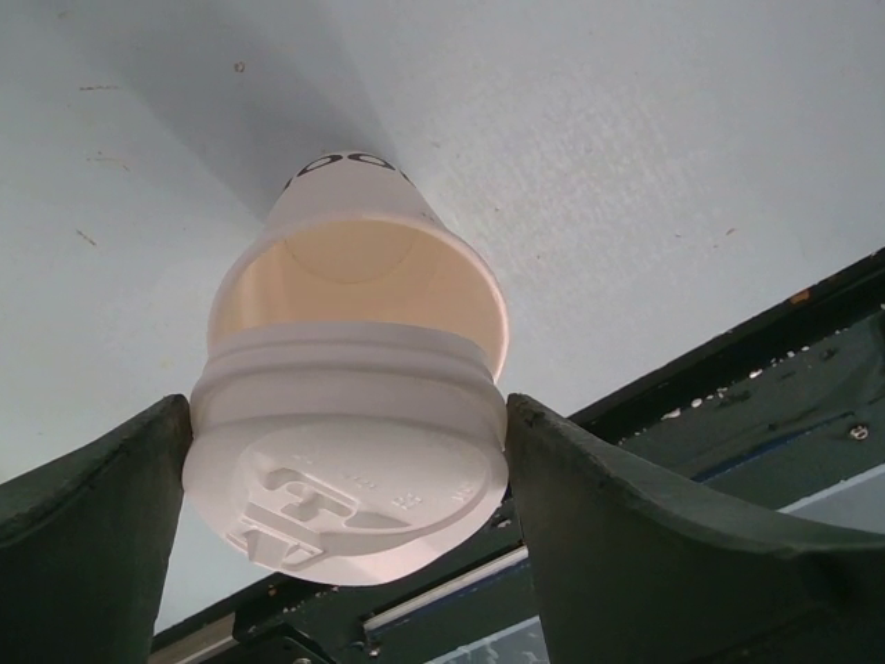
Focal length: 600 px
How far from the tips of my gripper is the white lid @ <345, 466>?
1.0 inches
